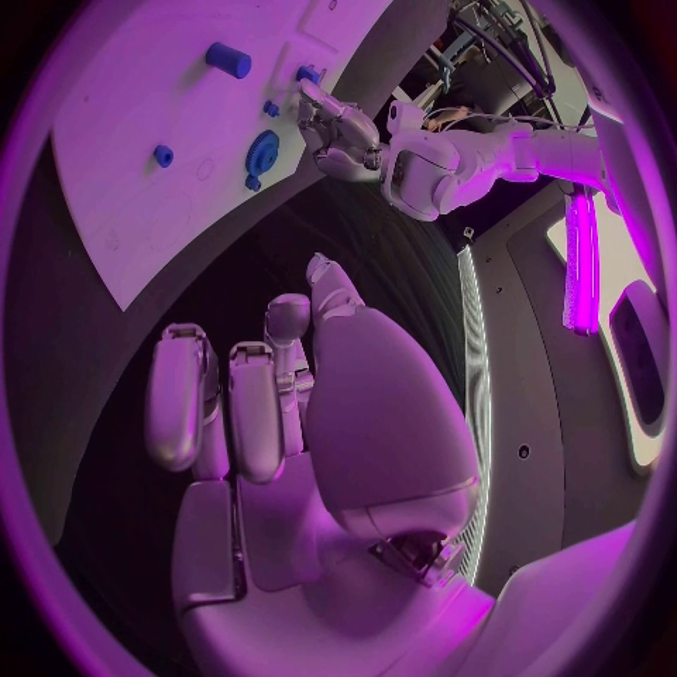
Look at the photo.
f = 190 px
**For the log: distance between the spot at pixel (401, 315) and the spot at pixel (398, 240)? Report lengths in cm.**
About 59.4 cm

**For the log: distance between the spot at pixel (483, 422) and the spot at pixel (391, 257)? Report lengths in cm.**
About 121.4 cm

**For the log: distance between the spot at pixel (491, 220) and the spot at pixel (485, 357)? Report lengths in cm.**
About 221.3 cm

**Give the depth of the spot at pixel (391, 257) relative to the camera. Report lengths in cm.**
About 119.5 cm

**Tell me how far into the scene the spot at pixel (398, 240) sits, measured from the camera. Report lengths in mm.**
About 1358 mm

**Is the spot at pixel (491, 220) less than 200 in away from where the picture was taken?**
Yes

